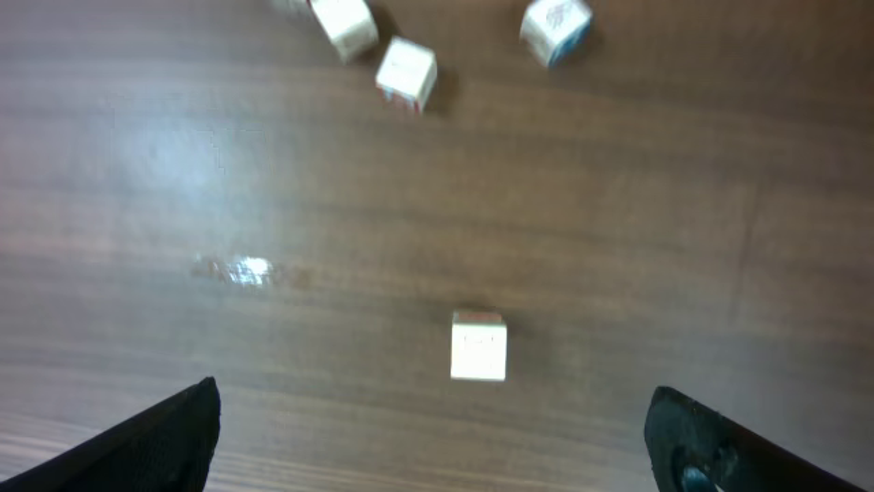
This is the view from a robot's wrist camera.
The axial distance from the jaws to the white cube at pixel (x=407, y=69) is 0.23 m.
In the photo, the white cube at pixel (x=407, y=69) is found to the left of the gripper.
